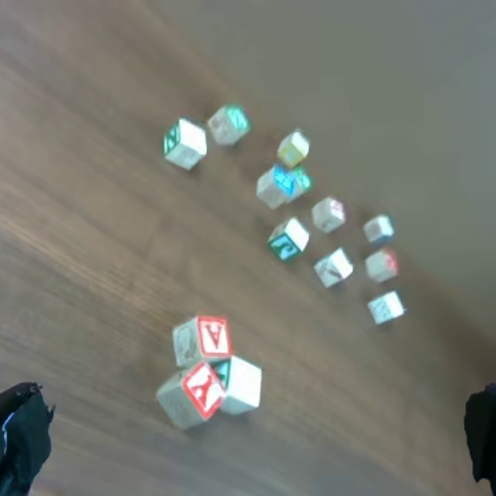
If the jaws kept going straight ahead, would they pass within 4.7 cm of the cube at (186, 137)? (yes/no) No
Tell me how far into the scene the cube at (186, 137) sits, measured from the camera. 41.4 cm
